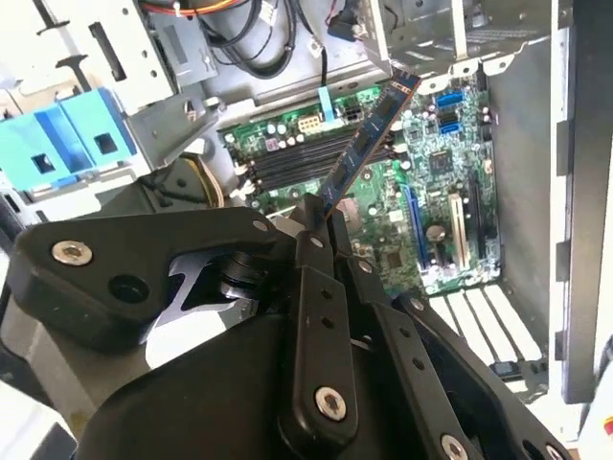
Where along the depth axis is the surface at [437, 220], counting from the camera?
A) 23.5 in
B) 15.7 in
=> B
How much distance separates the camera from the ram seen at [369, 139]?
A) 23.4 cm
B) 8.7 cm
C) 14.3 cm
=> C
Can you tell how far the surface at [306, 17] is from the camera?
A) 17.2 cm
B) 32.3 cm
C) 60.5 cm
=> B
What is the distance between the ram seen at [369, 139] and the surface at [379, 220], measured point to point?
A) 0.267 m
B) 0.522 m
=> A
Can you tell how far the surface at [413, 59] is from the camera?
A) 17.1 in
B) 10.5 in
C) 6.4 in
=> B
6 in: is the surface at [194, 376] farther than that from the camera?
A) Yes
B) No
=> B
